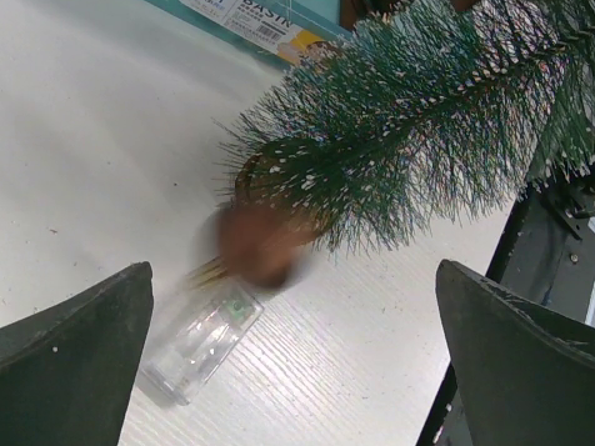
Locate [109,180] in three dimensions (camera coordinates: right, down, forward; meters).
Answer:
(-0.119, -0.027, 0.309)

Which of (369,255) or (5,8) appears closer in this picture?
(5,8)

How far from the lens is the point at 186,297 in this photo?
310 mm

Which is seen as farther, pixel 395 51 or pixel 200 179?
pixel 200 179

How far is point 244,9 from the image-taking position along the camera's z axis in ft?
1.116

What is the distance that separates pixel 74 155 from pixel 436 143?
21.7 cm

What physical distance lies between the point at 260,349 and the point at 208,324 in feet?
0.132

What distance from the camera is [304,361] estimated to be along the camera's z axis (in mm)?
338

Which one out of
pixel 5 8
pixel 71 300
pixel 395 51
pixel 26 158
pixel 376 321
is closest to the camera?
pixel 71 300

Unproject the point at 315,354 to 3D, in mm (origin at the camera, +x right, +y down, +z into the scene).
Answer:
(13, 92, 344)

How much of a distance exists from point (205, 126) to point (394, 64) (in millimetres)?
172

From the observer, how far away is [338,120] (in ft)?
0.828

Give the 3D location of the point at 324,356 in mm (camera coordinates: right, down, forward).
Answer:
(19, 95, 347)

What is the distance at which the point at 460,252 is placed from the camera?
1.493 ft

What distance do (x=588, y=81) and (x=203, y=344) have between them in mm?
246

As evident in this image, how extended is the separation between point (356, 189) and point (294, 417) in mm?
163

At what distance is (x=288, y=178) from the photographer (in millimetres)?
264

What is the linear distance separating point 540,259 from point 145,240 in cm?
40.6

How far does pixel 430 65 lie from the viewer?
222 mm

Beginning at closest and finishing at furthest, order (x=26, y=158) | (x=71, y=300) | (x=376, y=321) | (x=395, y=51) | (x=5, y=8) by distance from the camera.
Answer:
(x=71, y=300) < (x=395, y=51) < (x=26, y=158) < (x=5, y=8) < (x=376, y=321)

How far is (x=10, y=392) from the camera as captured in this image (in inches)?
3.01

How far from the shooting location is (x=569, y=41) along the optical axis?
19.6cm
